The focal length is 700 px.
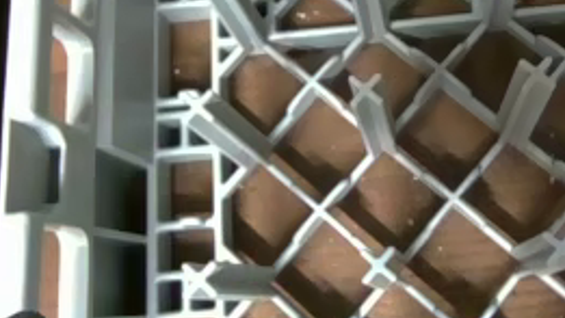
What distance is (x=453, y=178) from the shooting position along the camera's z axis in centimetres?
29.2

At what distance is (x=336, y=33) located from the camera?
0.994 feet

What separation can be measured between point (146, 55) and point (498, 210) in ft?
0.539

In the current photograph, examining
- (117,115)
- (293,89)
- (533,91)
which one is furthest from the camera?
(293,89)

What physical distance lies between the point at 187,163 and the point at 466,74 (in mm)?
127

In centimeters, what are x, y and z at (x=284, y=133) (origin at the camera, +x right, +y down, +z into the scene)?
(0.2, -1.1, 30.6)

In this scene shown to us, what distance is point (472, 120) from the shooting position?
0.295 metres

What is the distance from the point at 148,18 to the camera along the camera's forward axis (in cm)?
31.4

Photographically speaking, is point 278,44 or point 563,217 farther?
point 278,44

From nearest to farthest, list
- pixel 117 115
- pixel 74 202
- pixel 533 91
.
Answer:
pixel 533 91 < pixel 74 202 < pixel 117 115

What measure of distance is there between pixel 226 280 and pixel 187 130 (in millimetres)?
83

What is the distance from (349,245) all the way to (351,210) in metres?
0.015

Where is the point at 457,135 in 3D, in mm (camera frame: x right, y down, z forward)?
(76, -10, 295)

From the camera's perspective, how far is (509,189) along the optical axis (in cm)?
28.8

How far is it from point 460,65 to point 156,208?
141 millimetres

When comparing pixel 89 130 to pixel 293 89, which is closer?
pixel 89 130

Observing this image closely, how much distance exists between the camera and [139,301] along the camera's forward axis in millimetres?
304

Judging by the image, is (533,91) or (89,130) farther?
(89,130)

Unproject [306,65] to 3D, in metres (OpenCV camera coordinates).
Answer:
(0.012, -0.042, 0.313)

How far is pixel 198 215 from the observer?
1.012 feet

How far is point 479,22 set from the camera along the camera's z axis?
11.49 inches

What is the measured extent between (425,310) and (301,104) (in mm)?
100

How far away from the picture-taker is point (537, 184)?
0.285 m
